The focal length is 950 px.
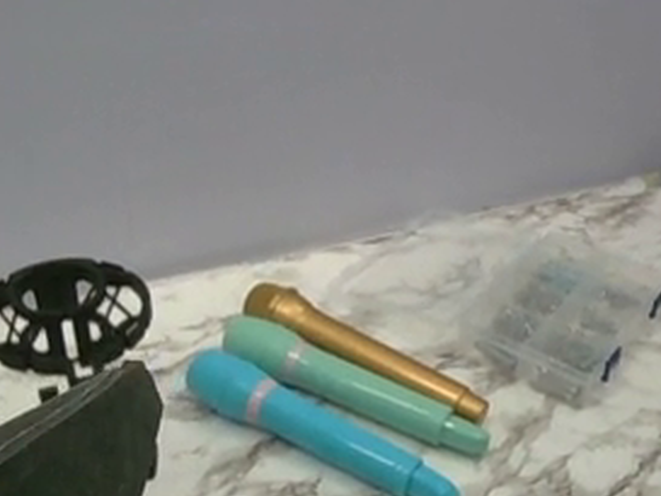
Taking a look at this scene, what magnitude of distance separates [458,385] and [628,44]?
0.51 metres

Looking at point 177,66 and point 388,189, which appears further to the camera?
point 388,189

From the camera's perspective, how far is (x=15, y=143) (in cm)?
80.9

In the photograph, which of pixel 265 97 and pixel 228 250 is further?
pixel 228 250

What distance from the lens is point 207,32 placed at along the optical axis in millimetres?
829

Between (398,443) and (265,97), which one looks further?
(265,97)

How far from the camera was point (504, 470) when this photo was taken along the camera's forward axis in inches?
28.64

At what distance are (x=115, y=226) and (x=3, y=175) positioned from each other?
0.351 ft

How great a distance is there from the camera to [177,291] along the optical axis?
91.3 cm

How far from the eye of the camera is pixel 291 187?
0.95 metres

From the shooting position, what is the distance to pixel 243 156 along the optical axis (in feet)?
2.98

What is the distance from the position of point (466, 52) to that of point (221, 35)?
25.9 cm

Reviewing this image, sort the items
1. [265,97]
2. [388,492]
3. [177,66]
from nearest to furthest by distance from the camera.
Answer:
[388,492] < [177,66] < [265,97]

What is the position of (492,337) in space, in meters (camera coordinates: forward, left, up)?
(0.861, -0.150, -0.082)

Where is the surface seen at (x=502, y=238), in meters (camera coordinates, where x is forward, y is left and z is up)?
(1.023, -0.188, 0.011)

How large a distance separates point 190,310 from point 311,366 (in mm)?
161

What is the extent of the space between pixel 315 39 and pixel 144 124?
170 mm

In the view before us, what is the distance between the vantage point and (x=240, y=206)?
0.93m

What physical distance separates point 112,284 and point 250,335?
213mm

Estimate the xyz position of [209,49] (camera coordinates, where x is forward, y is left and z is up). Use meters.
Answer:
(0.838, 0.100, 0.169)

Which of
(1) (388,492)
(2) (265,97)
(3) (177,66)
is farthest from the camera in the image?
(2) (265,97)

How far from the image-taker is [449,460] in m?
0.74

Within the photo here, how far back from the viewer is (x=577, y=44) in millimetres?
1017
